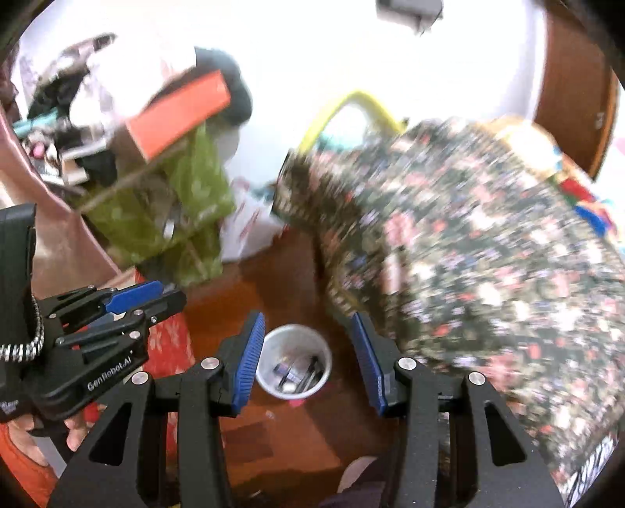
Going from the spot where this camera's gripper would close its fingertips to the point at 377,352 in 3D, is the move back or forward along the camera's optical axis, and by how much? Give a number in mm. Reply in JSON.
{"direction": "back", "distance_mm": 45}

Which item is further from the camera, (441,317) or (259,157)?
(259,157)

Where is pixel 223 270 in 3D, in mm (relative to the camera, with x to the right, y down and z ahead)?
(-332, 48, 949)

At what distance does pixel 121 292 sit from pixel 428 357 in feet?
1.200

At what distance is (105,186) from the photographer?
0.398 m

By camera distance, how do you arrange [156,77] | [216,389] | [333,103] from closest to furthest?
[216,389], [156,77], [333,103]

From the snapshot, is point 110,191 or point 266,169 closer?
point 110,191

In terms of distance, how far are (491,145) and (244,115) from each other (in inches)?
32.60

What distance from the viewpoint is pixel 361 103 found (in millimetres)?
967

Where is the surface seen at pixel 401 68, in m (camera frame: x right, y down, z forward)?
(0.496, -0.971, 0.871)

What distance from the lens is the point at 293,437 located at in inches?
21.75

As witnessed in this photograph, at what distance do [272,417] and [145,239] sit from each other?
0.629 metres

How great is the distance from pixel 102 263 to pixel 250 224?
55.3 cm

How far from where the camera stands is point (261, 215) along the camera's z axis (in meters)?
0.887

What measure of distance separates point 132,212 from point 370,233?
566mm

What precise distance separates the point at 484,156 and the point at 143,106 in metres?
0.871

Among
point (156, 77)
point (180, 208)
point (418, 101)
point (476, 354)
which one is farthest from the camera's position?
point (418, 101)

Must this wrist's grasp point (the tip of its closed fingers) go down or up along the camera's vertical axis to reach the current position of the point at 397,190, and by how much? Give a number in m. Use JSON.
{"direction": "up", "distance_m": 0.160}

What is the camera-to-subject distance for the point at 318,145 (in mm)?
940

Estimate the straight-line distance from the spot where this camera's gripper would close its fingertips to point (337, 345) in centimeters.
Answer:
64.6

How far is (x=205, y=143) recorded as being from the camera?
495 mm

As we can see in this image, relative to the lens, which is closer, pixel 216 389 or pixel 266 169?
pixel 216 389

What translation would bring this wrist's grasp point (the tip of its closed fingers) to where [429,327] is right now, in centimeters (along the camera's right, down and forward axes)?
(17.1, 5.9, 16.3)

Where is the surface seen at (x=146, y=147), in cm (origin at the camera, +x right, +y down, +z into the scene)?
(-29.3, -20.5, 34.0)

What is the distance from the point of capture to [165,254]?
29.05 inches

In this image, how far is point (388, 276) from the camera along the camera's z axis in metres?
0.343

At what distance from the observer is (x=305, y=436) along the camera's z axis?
0.552 m
